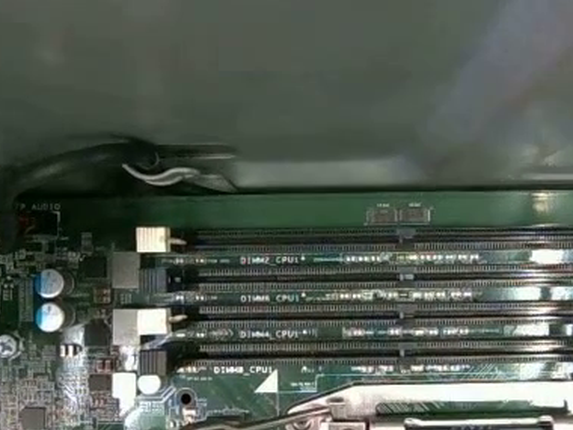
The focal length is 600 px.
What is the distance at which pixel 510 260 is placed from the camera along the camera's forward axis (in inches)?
6.32

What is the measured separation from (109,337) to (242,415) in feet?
0.141

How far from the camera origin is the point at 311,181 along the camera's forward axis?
6.56 inches

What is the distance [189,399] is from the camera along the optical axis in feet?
0.534

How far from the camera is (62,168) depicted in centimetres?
13.0

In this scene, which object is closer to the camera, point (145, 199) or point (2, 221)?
point (2, 221)

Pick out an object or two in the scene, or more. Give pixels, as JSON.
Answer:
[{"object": "thin wire locking lever", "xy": [232, 424]}]

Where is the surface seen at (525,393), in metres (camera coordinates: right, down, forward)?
(0.066, 0.049, 0.157)

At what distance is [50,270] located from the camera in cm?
16.1

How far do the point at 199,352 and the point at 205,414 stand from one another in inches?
0.69

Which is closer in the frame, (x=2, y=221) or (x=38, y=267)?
(x=2, y=221)

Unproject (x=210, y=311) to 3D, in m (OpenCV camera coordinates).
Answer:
(-0.021, 0.027, 0.163)

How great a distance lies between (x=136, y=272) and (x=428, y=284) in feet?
0.260

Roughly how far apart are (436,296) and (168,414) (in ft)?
0.266

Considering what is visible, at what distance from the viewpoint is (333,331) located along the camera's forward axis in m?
0.162

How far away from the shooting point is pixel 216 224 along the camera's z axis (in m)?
0.167

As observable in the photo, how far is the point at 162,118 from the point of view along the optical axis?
0.114m

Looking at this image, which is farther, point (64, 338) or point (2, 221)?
point (64, 338)
